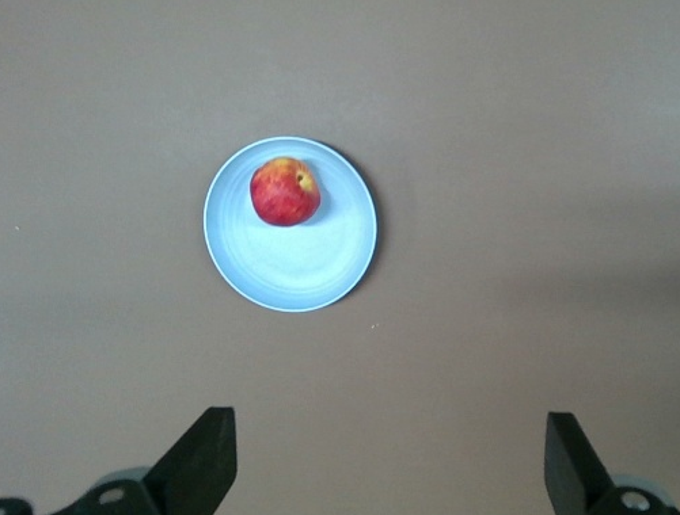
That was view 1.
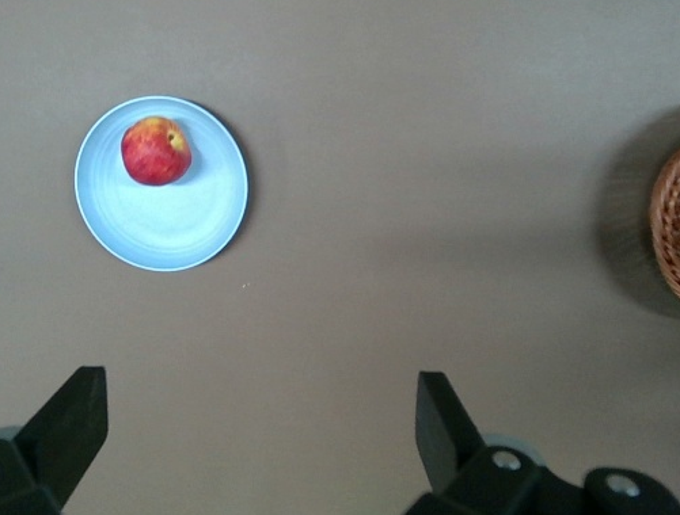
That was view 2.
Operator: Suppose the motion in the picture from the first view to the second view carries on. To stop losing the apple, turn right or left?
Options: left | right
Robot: left
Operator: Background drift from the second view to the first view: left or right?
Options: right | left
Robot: right
